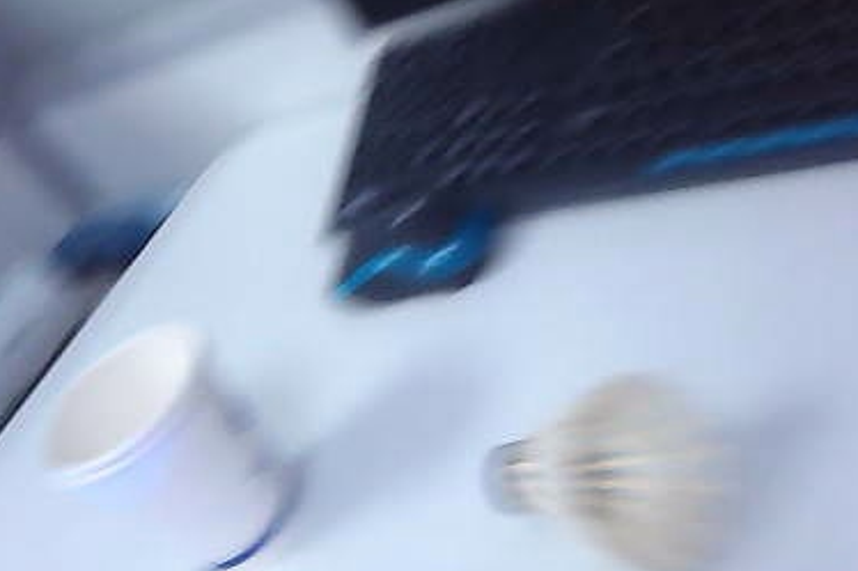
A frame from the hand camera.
Query: To place the cream feathered badminton at the white paper cup, which direction across the image would it travel, left or right?
Result: left
Query: Given a 0.2 m finger opening, is the white paper cup narrow enough?
Result: Yes.
